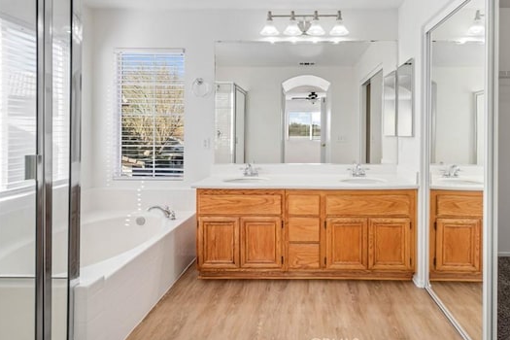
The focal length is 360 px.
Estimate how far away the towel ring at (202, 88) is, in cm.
352.5
